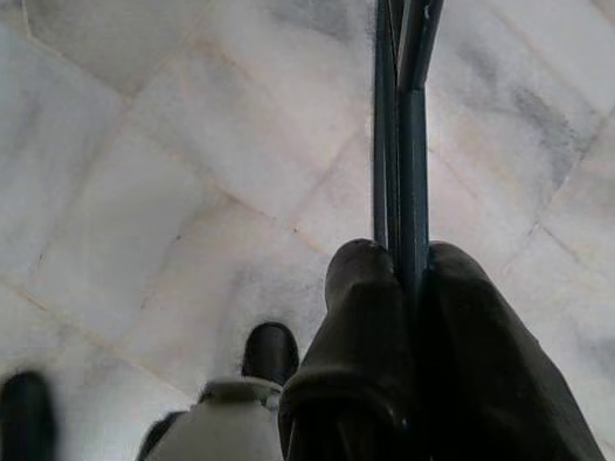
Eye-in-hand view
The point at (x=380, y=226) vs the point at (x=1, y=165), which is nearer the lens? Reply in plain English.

the point at (x=380, y=226)

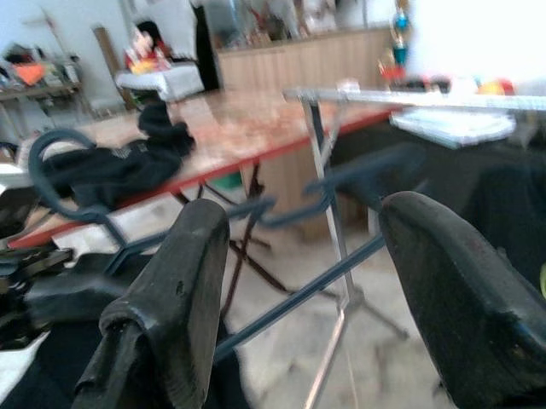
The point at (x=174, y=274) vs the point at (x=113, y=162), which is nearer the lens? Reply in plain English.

the point at (x=174, y=274)

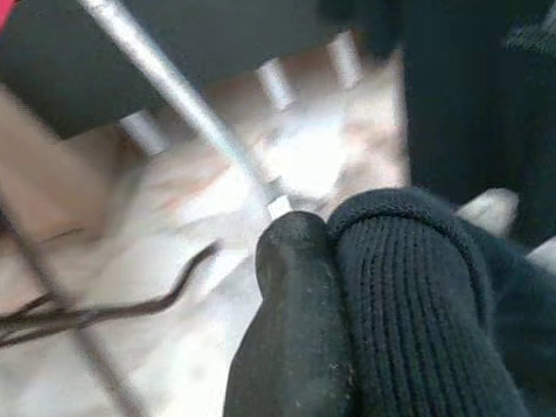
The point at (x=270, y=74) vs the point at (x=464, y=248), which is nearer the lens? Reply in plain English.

the point at (x=464, y=248)

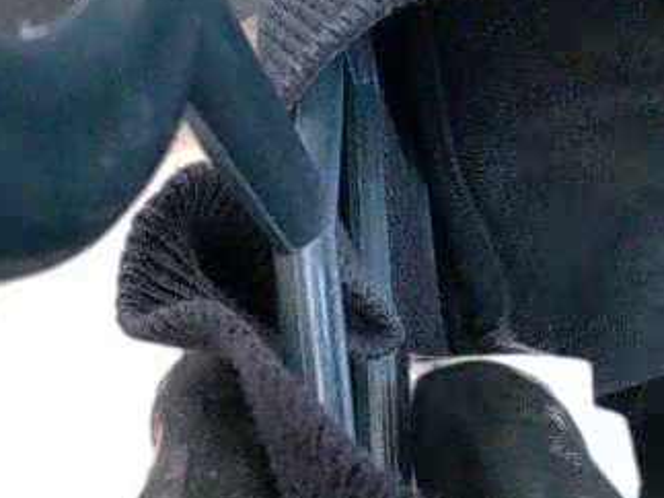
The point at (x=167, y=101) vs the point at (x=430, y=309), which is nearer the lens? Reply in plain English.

the point at (x=167, y=101)

